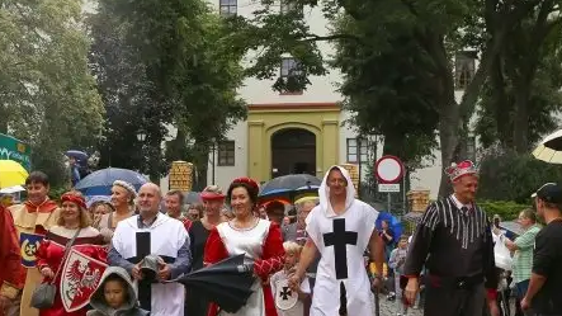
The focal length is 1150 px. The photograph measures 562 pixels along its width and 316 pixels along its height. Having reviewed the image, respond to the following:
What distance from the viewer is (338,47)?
44.5m

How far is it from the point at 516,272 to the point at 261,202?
3514 mm

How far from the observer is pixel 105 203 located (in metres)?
12.5

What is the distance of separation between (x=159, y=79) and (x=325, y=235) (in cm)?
4310

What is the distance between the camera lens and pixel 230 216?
10.4 metres

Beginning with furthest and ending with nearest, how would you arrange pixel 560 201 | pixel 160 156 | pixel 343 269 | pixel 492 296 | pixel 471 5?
pixel 160 156 → pixel 471 5 → pixel 492 296 → pixel 343 269 → pixel 560 201

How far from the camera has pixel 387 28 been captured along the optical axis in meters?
30.9

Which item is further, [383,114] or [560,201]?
[383,114]

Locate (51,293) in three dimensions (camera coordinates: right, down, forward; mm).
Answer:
(-1686, 998, 8332)

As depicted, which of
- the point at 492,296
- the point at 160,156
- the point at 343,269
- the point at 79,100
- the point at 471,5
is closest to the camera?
the point at 343,269

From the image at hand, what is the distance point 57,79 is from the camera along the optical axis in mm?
38488

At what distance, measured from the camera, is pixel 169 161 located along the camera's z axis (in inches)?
2113

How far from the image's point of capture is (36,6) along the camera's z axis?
37599 millimetres

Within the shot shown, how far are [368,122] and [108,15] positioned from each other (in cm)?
1481

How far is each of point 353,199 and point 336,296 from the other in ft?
2.91

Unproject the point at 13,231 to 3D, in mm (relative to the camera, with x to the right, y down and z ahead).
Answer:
(-2087, 574, 8832)

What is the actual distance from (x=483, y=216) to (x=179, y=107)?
4396 cm

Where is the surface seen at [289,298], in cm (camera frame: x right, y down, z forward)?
(9, 137, 1120)

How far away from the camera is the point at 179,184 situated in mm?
37754

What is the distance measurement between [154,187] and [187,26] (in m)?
44.1

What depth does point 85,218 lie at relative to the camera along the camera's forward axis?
9.84 meters

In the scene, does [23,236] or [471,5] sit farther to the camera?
[471,5]

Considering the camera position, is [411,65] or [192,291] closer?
[192,291]
